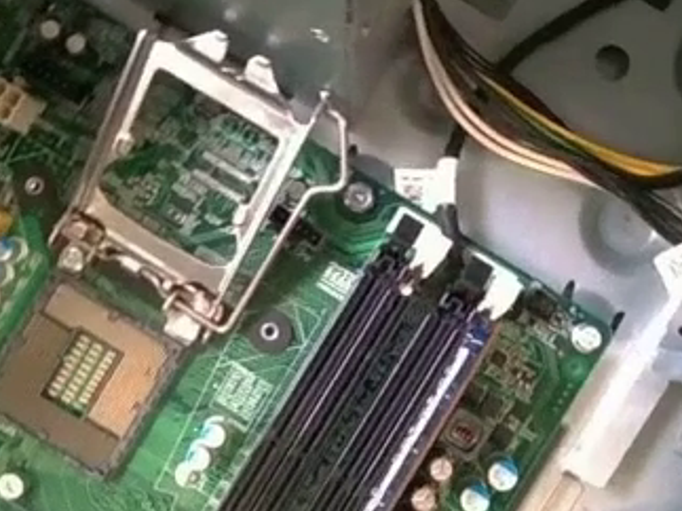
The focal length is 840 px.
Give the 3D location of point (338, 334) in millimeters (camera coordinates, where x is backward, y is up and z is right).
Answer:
(-220, -21, -1)

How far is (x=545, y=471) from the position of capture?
23.2cm

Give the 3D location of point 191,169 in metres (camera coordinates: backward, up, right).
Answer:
(-0.226, 0.023, -0.040)

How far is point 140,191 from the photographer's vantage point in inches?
8.89

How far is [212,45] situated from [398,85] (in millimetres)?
58

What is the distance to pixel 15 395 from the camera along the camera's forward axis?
22.1cm

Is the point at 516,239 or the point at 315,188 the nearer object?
the point at 315,188

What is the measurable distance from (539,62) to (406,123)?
0.041 metres

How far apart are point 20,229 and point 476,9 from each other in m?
0.139

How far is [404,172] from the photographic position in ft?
0.769

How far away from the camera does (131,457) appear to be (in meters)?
0.223

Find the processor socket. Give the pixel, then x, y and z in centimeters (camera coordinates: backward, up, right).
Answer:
(91, 368), at (-22.4, -3.1, -6.7)

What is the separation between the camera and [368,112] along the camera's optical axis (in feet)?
0.779

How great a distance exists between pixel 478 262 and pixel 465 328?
0.78 inches

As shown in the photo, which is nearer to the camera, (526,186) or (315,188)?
(315,188)

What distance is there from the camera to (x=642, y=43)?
238 mm

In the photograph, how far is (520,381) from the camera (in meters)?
0.224
